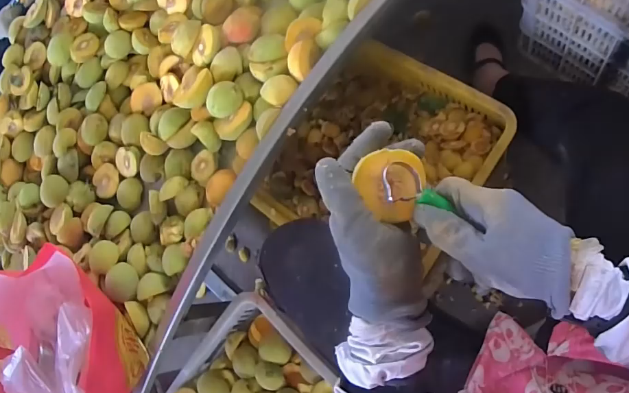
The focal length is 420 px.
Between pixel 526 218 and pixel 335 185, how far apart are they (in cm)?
13.7

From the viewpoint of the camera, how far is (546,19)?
68.3 centimetres

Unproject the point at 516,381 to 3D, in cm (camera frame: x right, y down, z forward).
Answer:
(17.1, 16.7, 31.9)

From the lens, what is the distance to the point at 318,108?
33.63 inches

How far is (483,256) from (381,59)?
533 mm

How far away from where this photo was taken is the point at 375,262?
0.974ft

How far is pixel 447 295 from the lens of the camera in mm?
825

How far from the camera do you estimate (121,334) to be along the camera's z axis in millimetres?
500

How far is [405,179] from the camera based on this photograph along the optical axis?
1.053 ft

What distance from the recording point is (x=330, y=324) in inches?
17.20

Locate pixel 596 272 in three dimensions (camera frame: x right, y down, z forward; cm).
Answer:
(18.9, 5.2, 23.7)

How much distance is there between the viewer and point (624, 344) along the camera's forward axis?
23.1 centimetres

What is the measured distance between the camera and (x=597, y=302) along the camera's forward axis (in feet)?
0.774

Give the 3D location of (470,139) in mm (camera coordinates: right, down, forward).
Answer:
(248, -94, 644)
